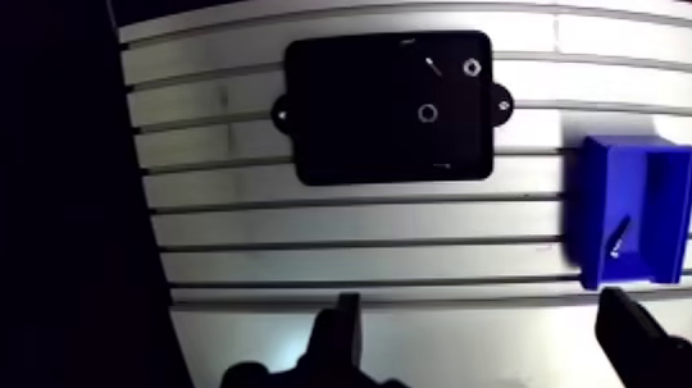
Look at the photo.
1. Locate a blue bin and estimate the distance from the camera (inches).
x=649, y=192, 19.5 inches
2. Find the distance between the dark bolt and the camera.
About 20.3 inches.
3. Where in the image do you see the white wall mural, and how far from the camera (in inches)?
Can't see any white wall mural.
